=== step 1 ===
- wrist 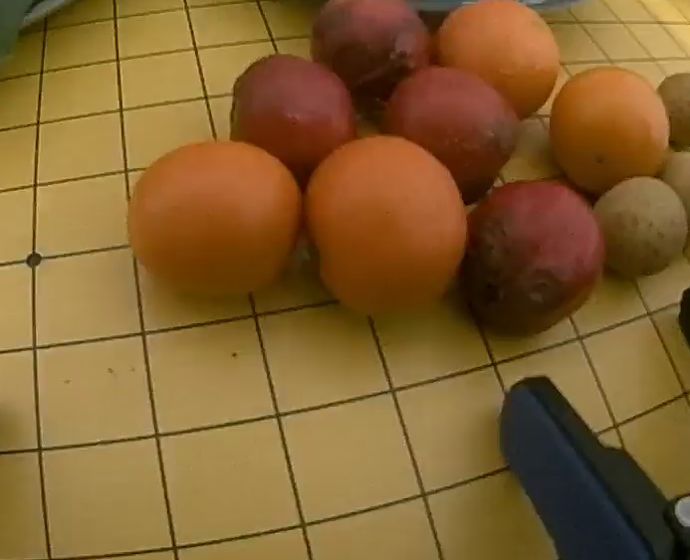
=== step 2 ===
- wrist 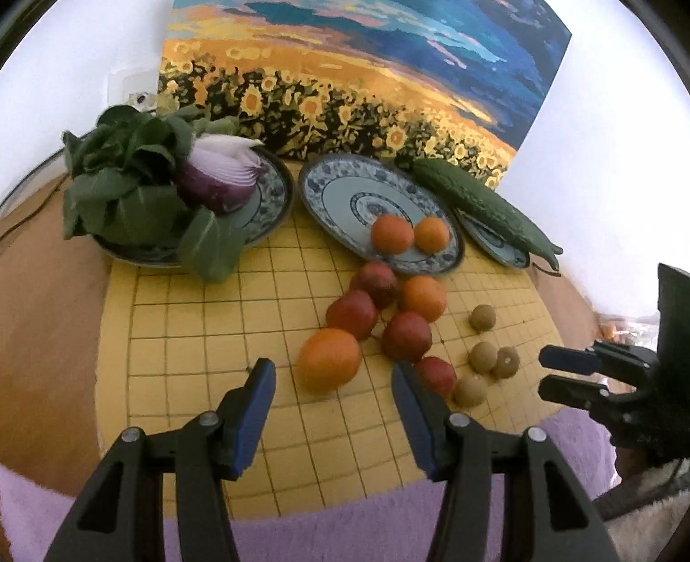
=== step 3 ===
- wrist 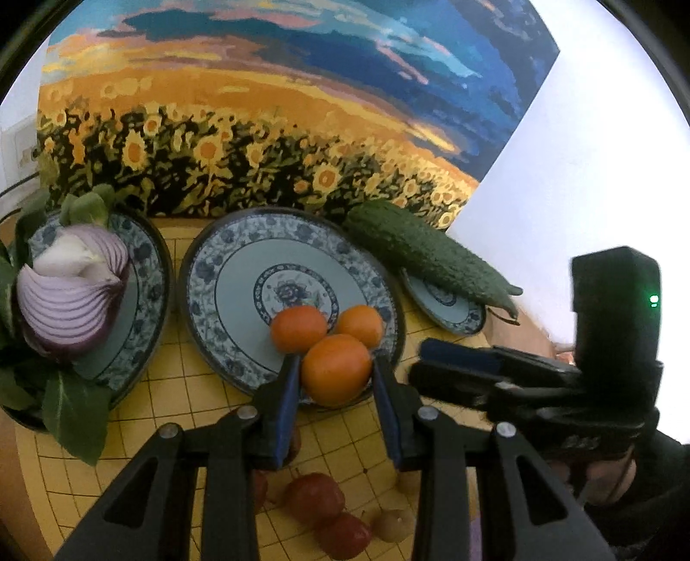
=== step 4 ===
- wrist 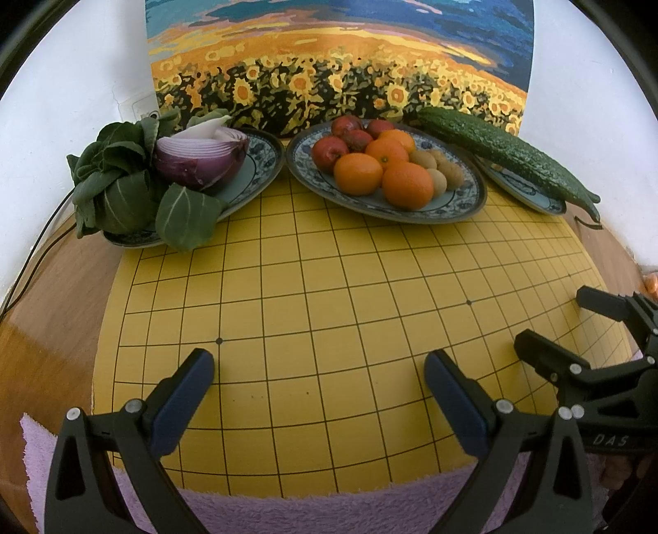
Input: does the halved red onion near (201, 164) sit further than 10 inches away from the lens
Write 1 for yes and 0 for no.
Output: 0
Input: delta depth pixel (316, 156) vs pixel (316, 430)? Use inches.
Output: 3 inches
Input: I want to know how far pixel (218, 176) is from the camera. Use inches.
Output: 6 inches
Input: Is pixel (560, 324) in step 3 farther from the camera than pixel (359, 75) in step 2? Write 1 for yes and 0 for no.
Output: 1
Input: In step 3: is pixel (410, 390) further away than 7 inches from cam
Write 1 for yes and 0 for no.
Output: 0
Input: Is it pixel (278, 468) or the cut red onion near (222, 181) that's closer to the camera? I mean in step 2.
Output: Pixel (278, 468)
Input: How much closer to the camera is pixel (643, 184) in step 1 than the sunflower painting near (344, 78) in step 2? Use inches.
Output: 4 inches
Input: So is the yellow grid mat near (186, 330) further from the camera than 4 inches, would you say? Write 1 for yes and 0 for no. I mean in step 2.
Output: 1
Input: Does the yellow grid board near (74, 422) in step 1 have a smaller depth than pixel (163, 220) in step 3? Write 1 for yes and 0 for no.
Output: 1
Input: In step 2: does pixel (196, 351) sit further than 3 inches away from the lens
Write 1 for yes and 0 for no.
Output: 1
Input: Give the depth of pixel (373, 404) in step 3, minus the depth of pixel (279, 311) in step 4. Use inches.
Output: 2 inches
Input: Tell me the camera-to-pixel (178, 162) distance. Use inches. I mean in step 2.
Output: 5 inches
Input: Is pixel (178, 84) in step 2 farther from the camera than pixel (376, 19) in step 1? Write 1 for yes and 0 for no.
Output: 1
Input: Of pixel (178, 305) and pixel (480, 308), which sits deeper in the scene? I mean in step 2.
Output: Pixel (480, 308)
